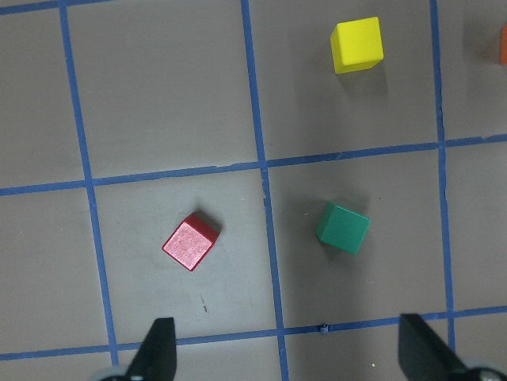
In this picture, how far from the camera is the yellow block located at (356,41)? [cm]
43.7
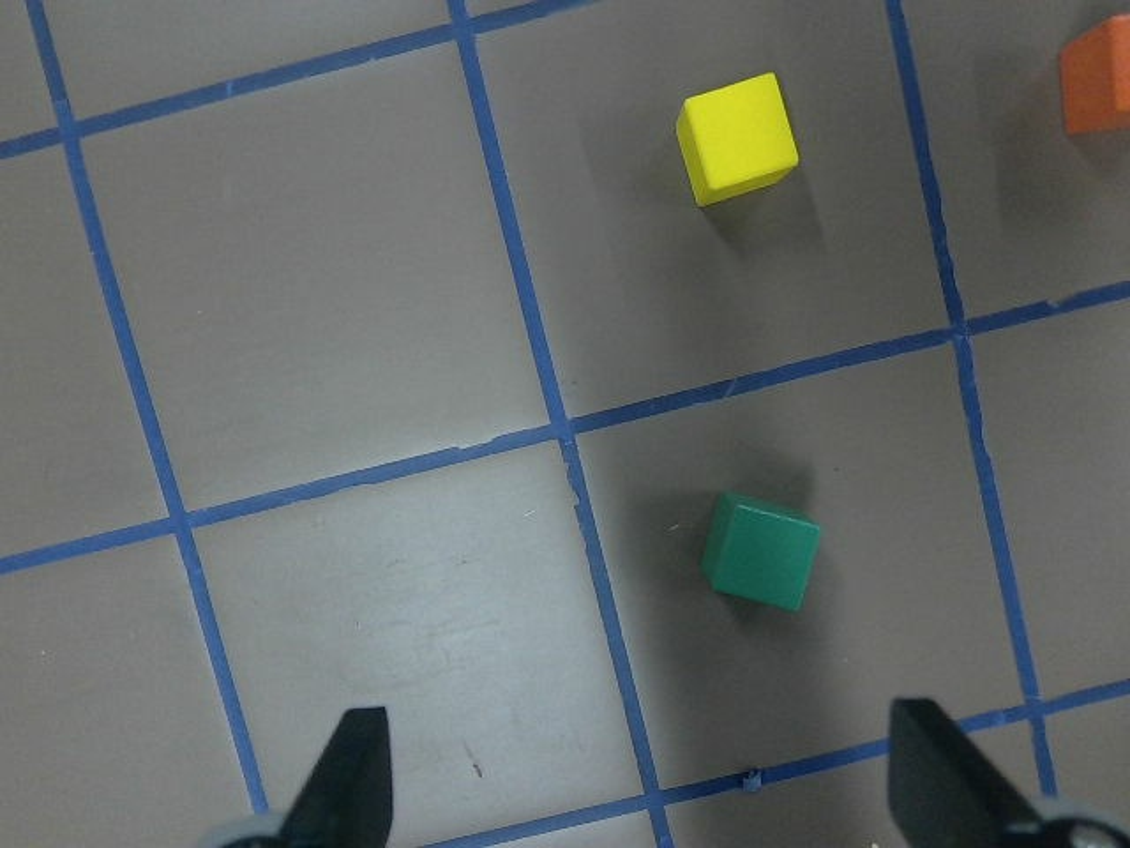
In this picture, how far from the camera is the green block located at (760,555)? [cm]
44.6
